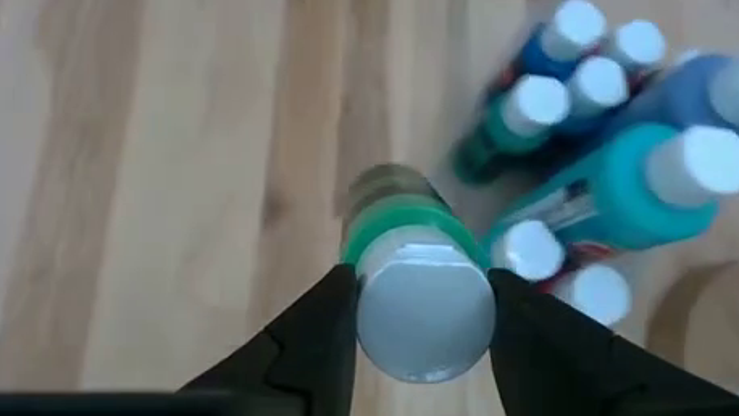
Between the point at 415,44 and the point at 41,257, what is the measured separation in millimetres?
270

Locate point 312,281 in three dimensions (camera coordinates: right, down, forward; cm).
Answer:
(-3.4, 4.4, 31.6)

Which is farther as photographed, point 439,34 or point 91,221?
point 439,34

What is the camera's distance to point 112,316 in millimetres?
297

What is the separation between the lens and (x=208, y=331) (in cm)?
30.2

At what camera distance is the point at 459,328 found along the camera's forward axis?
3.82 inches

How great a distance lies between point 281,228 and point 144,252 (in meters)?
0.080

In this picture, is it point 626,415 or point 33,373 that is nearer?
point 626,415

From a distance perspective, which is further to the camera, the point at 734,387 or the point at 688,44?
the point at 688,44

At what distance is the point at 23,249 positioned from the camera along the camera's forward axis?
0.980ft

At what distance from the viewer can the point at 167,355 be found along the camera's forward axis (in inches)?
11.63

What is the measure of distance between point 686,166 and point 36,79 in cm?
35.5

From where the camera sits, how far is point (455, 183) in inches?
13.51

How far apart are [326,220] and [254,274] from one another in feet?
0.179

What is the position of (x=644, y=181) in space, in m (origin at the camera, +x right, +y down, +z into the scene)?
(0.110, -0.011, 0.207)

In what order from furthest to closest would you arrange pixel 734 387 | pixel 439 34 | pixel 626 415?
pixel 439 34 → pixel 734 387 → pixel 626 415

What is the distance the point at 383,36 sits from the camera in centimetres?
36.4

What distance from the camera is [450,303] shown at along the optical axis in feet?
0.315

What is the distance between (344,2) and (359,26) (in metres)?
0.021

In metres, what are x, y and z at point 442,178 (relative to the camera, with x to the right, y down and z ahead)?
(0.048, -0.020, 0.343)

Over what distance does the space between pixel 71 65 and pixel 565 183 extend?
302 mm

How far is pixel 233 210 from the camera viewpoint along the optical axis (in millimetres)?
320

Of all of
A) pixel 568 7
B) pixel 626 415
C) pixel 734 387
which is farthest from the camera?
pixel 734 387
